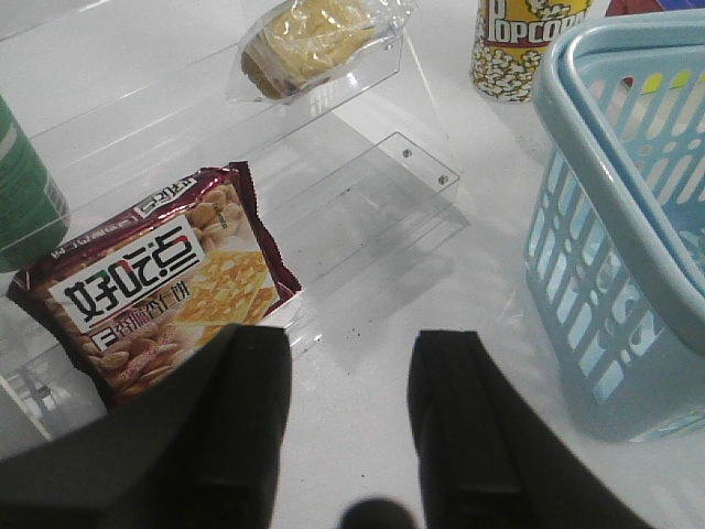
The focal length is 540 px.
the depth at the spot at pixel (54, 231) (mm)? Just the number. 301
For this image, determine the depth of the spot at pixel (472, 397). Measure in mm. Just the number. 91
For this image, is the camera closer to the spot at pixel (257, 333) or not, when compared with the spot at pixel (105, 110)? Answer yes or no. Yes
